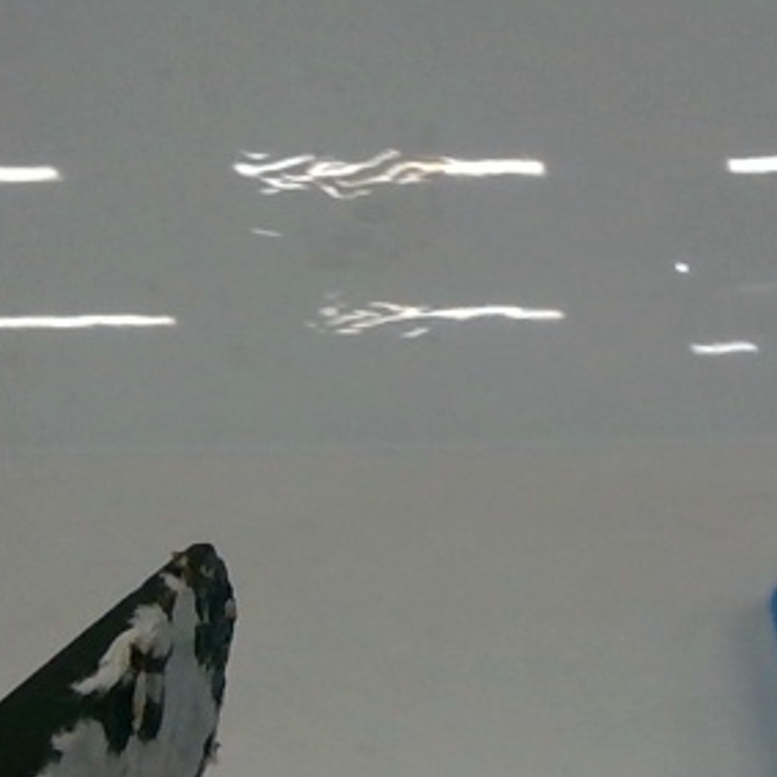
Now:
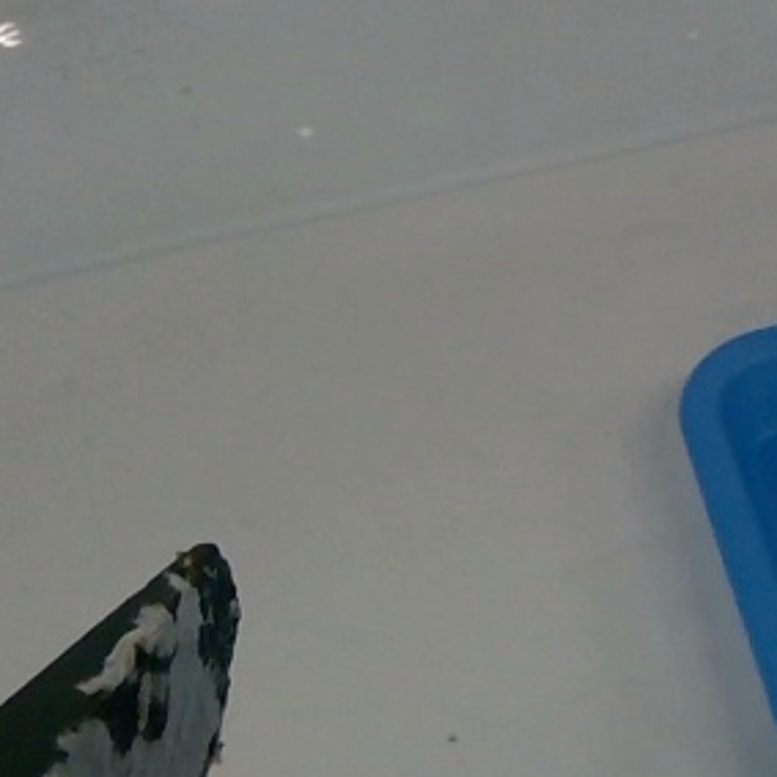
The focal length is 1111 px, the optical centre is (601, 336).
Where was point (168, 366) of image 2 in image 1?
[380, 527]
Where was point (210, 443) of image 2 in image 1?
[406, 581]
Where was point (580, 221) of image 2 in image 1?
[704, 484]
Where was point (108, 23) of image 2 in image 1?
[394, 283]
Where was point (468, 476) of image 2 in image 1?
[602, 633]
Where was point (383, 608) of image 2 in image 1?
[528, 707]
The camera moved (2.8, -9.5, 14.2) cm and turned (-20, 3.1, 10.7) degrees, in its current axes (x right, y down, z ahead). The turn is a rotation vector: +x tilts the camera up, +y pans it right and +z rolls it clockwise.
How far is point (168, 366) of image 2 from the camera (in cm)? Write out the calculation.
Match in image 1: (380, 527)
Lens distortion: small
With the camera's turn undone = (380, 527) rotated by (20, -3.1, -10.7) degrees = (321, 181)
Shift in y = 181 - 366 = -185 px
Pixels from centre = 181 - 336 = -155 px
Depth = (focal length * move down - pixels from centre * move ahead) / shift = (1111 * (-9.5) - (-155) * 14.2) / (-185) = (-10554.5 - (-2201)) / (-185) = -8353.5 / (-185) = 45.2 cm
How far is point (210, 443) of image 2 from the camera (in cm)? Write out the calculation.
Match in image 1: (406, 581)
Lens distortion: small
With the camera's turn undone = (406, 581) rotated by (20, -3.1, -10.7) degrees = (360, 228)
Shift in y = 228 - 443 = -215 px
Pixels from centre = 228 - 336 = -108 px
Depth = (focal length * move down - pixels from centre * move ahead) / shift = (1111 * (-9.5) - (-108) * 14.2) / (-215) = (-10554.5 - (-1533.6)) / (-215) = -9020.9 / (-215) = 42.0 cm
